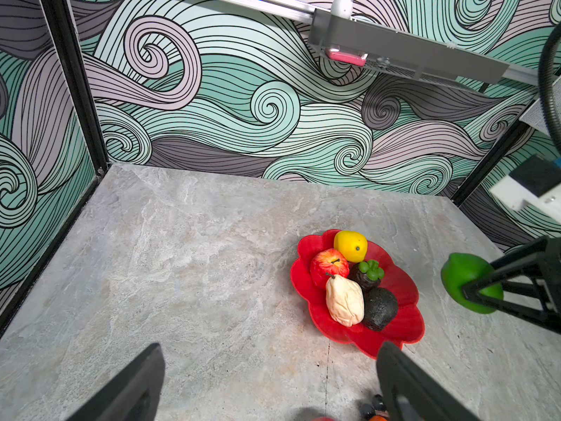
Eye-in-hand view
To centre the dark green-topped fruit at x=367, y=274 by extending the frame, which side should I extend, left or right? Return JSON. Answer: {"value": "right"}
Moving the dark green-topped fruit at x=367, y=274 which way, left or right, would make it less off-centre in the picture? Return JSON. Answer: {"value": "left"}
